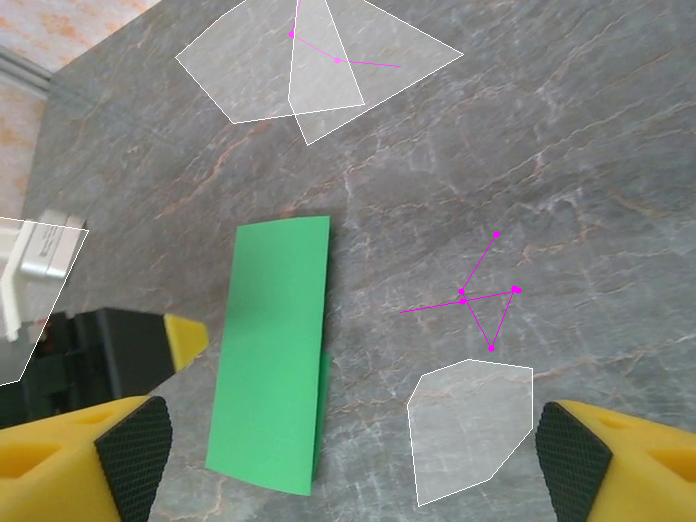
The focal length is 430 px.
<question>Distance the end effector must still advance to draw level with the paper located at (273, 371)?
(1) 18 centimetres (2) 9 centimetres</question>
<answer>(1)</answer>
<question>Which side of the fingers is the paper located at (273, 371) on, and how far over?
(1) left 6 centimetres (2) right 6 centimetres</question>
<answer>(1)</answer>
